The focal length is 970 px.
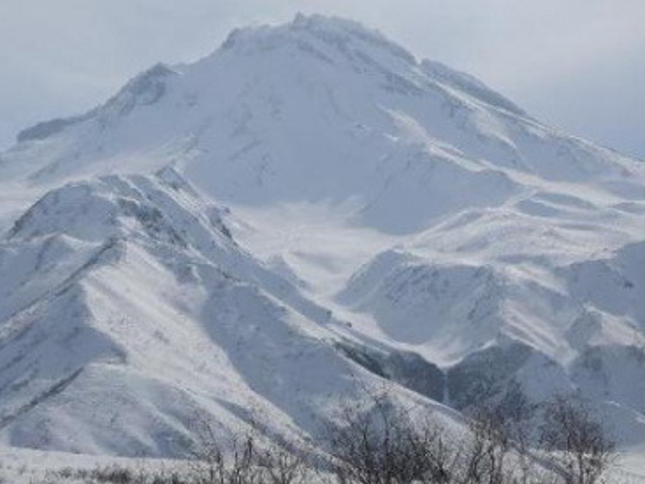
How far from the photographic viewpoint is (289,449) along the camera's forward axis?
1663 centimetres

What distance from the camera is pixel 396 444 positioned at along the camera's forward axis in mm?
18659

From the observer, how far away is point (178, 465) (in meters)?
64.7

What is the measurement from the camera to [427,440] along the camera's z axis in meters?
18.7

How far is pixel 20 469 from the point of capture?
58064 millimetres

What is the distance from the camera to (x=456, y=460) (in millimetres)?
20798

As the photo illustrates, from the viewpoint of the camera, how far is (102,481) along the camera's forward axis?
172 feet

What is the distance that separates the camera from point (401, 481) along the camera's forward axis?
54.1 feet
